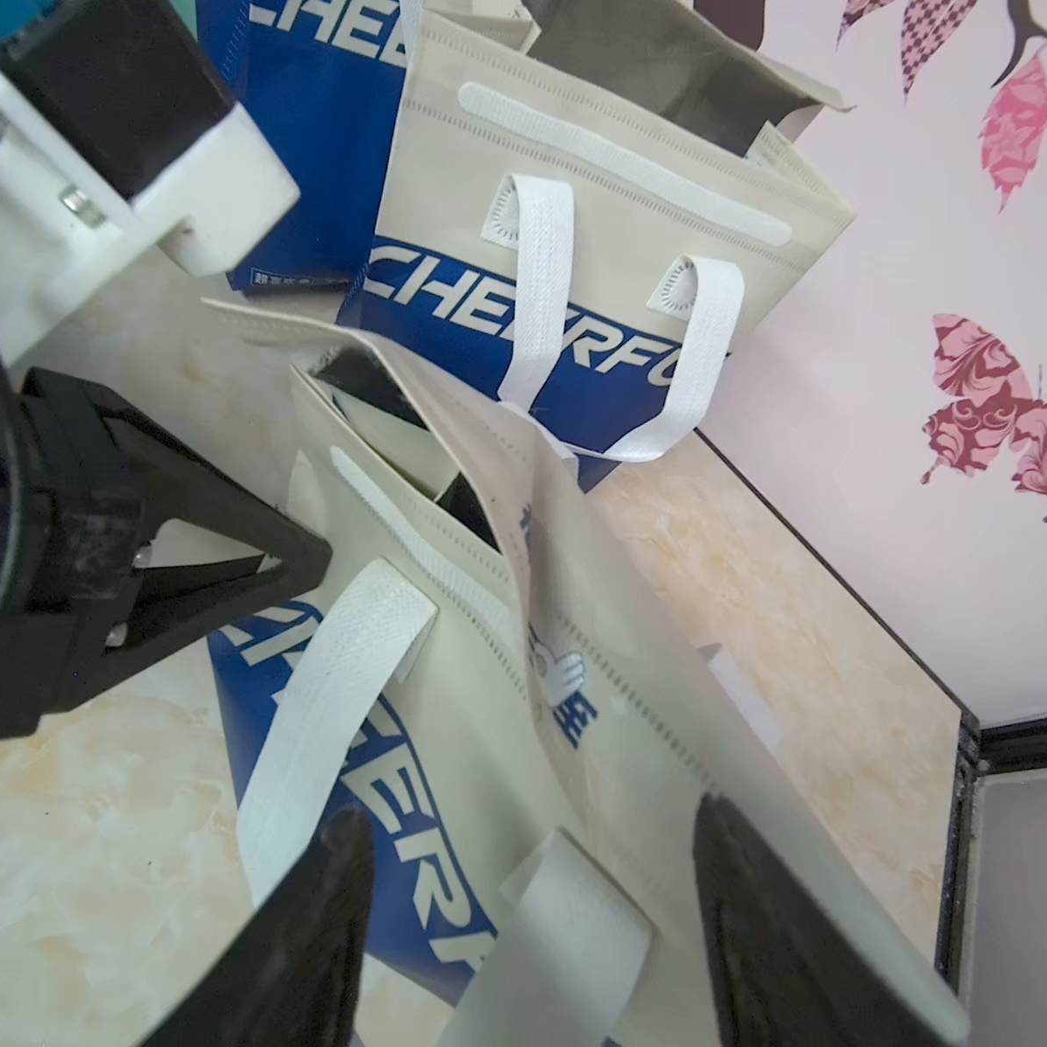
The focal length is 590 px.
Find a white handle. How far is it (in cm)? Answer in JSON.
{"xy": [573, 916], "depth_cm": 12.1}
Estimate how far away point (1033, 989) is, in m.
0.46
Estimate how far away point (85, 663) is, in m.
0.14
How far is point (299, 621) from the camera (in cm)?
22.1
